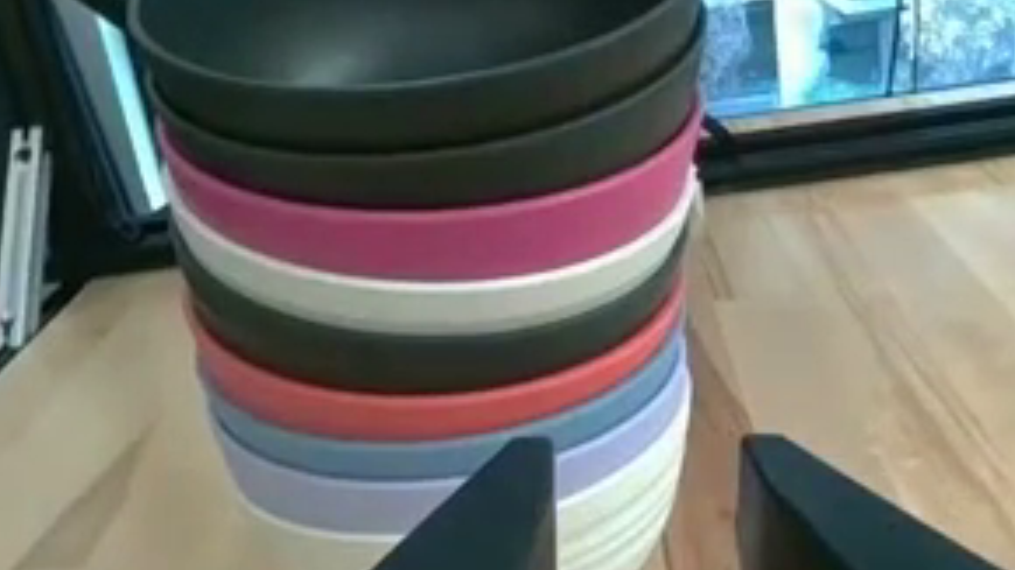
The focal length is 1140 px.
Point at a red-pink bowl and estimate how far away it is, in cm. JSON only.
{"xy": [526, 236], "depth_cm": 26.8}
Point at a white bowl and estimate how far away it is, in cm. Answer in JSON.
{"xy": [379, 305], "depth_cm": 27.2}
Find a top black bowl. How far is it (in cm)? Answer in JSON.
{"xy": [435, 8], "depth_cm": 35.7}
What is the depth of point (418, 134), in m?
0.25
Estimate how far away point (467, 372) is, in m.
0.28
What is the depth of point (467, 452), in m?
0.29
